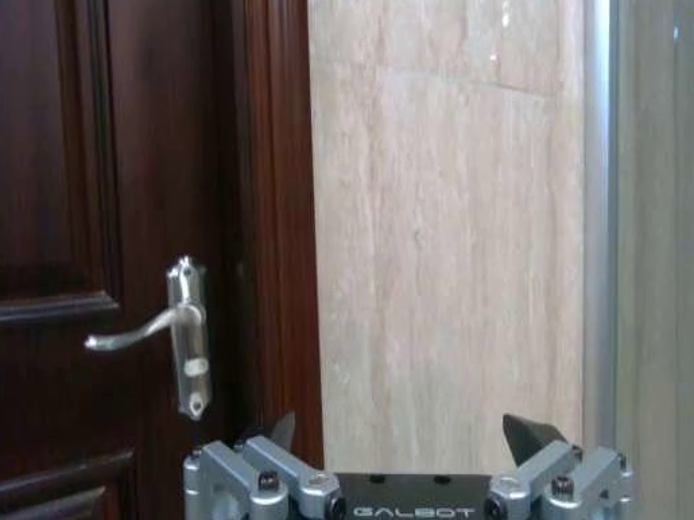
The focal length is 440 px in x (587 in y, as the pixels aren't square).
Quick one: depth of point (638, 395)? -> 75.1 centimetres.
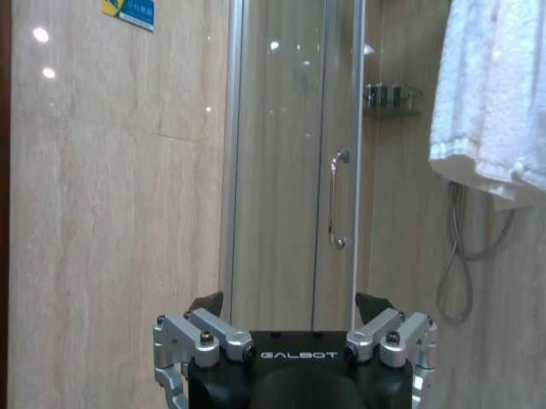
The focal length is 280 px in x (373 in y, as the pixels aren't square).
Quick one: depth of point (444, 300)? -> 107.9 centimetres.
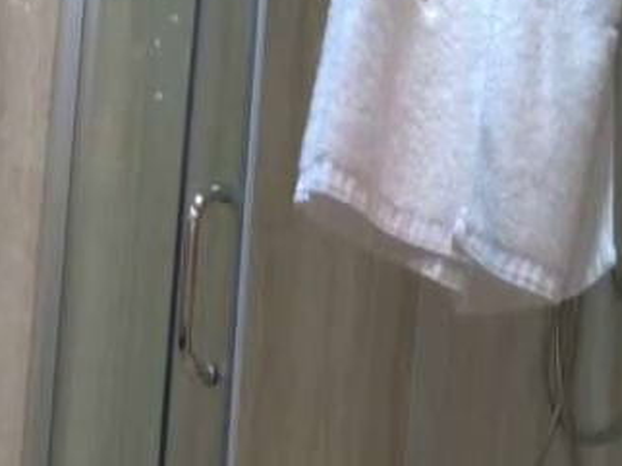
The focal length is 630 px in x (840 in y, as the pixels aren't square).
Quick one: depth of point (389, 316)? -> 139.2 centimetres.
